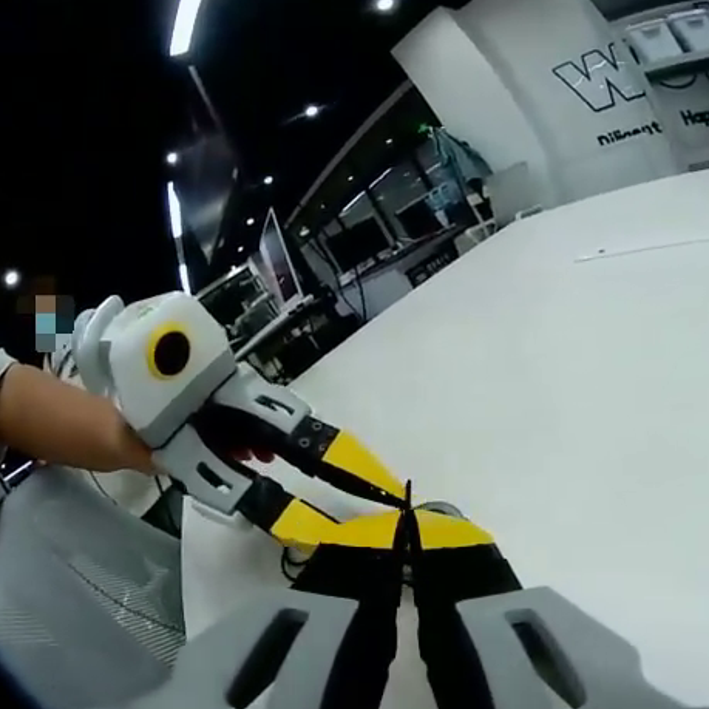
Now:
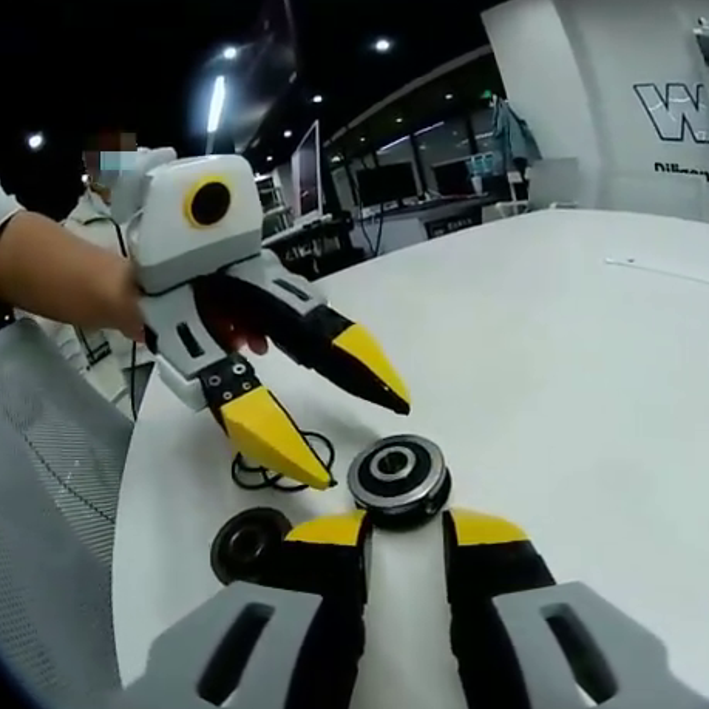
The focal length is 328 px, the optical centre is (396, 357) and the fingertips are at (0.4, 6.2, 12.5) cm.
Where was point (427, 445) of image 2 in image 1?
[444, 507]
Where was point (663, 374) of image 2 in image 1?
[655, 360]
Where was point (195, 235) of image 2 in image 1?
[169, 386]
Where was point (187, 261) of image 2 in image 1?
[173, 410]
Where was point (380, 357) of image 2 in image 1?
[372, 461]
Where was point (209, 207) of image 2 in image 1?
[171, 358]
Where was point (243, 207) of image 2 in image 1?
[203, 344]
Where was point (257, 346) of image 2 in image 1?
[265, 457]
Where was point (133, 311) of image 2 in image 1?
[149, 463]
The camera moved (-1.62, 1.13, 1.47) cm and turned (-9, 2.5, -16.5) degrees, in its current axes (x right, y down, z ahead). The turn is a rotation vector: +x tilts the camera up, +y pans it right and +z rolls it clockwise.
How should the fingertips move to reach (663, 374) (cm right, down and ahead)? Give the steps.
Same point in image 1: (655, 360)
Lens distortion: too large to triangulate
Depth ≈ 15.4 cm
Right of the camera ≈ 16.7 cm
Down from the camera ≈ 1.1 cm
Offset = (right, down, depth) - fingertips = (16.7, 1.1, 15.4) - (0.4, 6.2, 12.5) = (16.3, -5.1, 2.9) cm
Between the fingers? no
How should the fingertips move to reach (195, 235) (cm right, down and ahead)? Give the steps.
Same point in image 1: (169, 386)
Lens distortion: too large to triangulate
Depth ≈ 13.2 cm
Right of the camera ≈ -10.0 cm
Down from the camera ≈ -6.0 cm
Offset = (right, down, depth) - fingertips = (-10.0, -6.0, 13.2) - (0.4, 6.2, 12.5) = (-10.4, -12.2, 0.7) cm
Between the fingers? no
